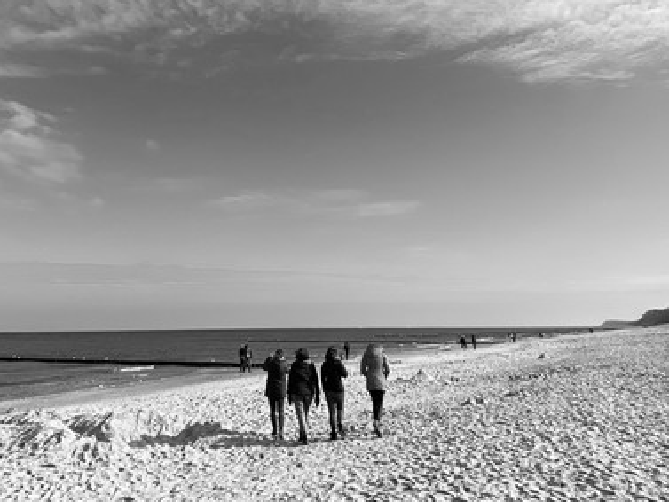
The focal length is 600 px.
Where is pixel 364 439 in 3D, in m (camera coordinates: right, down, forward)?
(0.67, 4.62, 14.98)

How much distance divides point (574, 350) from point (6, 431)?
44.3 m

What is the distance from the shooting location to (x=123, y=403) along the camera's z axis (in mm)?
29111

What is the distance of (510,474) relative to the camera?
417 inches

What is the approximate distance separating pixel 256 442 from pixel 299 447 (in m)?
1.37

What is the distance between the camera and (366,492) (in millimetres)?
10004

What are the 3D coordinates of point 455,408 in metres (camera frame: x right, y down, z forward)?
(3.62, 4.86, 18.97)

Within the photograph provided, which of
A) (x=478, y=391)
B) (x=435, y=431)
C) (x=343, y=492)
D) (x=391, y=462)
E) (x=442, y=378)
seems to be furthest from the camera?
(x=442, y=378)

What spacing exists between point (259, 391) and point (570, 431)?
18.9 m

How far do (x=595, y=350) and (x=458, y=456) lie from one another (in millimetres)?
35945

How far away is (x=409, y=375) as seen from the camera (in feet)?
116

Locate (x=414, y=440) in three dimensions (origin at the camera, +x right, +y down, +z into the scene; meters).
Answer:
(1.78, 4.39, 14.21)

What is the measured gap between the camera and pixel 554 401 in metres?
18.5

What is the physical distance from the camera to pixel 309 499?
9.89m

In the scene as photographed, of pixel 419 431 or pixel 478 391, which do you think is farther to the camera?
pixel 478 391

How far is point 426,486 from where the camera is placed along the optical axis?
10.1 meters

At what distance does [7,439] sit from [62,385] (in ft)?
114

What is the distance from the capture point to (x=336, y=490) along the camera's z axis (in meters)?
10.3

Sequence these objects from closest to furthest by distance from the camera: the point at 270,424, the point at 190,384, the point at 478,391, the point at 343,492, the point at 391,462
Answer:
the point at 343,492, the point at 391,462, the point at 270,424, the point at 478,391, the point at 190,384

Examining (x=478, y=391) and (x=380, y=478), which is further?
(x=478, y=391)

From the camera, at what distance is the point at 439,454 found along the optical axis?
1246 centimetres

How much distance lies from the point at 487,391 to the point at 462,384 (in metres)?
4.31

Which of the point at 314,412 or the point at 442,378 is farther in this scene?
the point at 442,378
